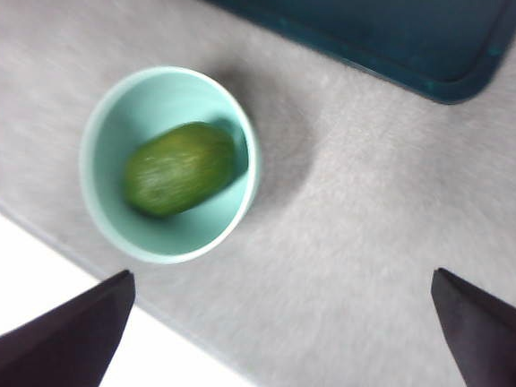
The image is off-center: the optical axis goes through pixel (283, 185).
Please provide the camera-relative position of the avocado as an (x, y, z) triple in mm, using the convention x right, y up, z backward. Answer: (-66, 10, -256)
